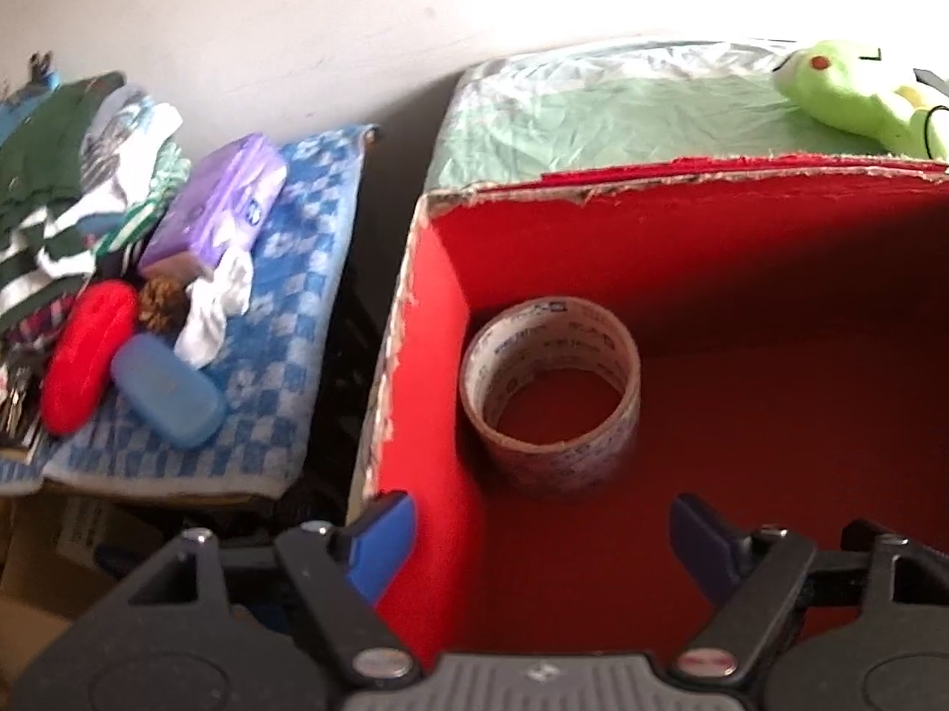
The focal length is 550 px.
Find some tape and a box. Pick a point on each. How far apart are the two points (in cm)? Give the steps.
Tape: at (537, 338), depth ≈ 29.2 cm
Box: at (855, 338), depth ≈ 29.7 cm
Offset across the image ≈ 19.0 cm
Depth offset = 29.7 - 29.2 = 0.5 cm
Distance = √(offset across the image² + depth offset²) = √(19.0² + 0.5²) = 19.0 cm
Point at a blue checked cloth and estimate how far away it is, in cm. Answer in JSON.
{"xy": [264, 367], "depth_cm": 38.0}
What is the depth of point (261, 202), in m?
0.470
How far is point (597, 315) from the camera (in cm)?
26.6
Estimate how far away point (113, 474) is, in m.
0.349
